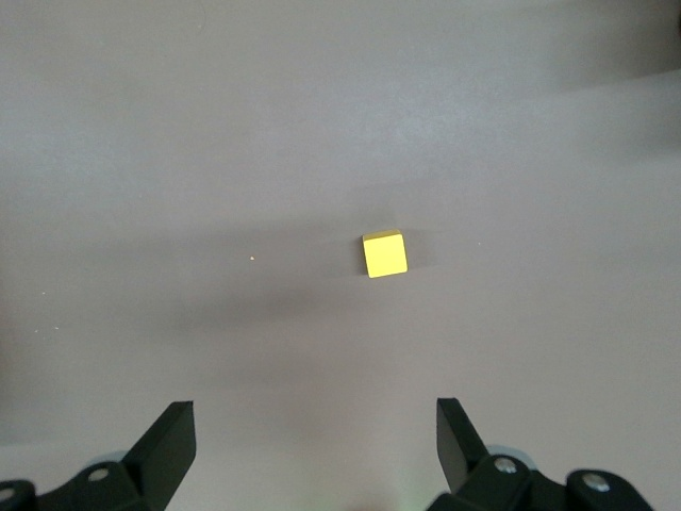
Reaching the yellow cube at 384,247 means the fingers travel 6.8 cm to the right, 2.9 cm up and 37.9 cm forward.
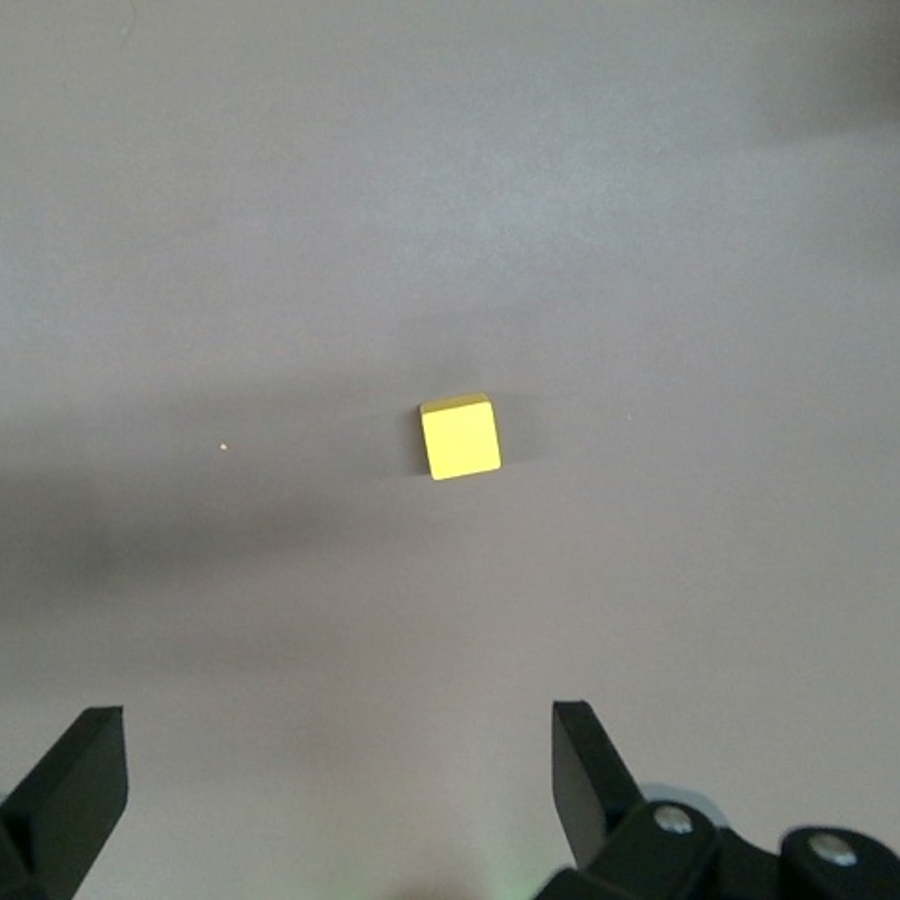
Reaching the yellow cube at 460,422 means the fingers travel 6.7 cm to the right, 3.9 cm up and 37.2 cm forward.
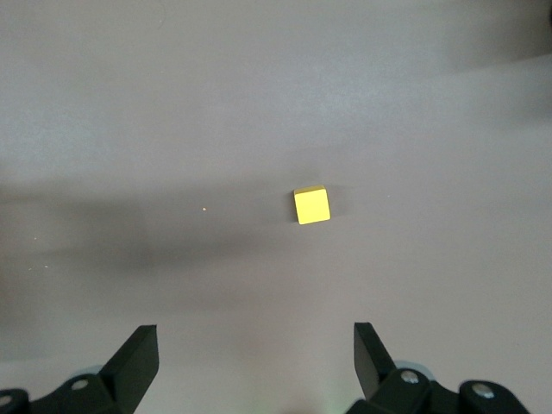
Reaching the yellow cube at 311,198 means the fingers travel 6.8 cm to the right, 3.2 cm up and 37.8 cm forward.
